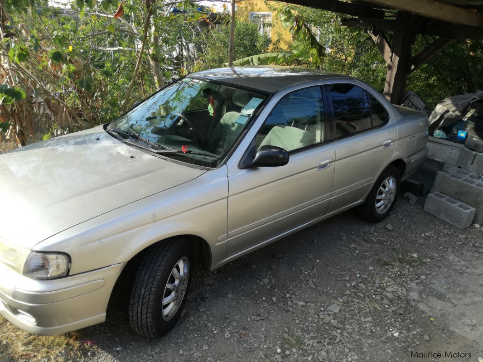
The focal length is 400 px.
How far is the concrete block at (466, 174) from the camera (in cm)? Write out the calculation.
Edges: (453, 170), (482, 177)
Physical span ≈ 40.9 cm
Span in the image = √((482 − 453)² + (177 − 170)²) = 30 px
Depth = focal length × physical span ÷ span in the image = 400 × 40.9 ÷ 30 = 545.3 cm
